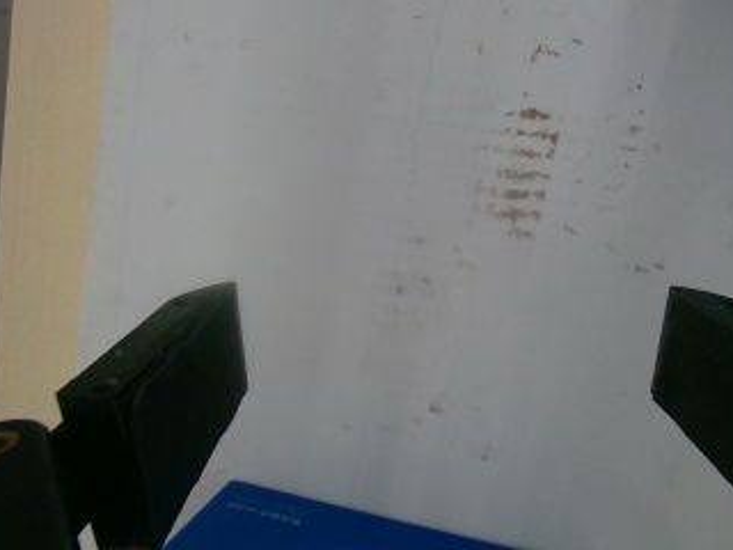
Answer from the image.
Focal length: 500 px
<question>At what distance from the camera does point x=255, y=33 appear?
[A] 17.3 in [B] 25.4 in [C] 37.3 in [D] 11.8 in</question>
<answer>[D]</answer>
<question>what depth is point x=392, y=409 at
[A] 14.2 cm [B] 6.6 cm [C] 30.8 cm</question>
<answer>[C]</answer>
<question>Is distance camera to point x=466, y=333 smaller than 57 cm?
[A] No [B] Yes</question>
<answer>[B]</answer>
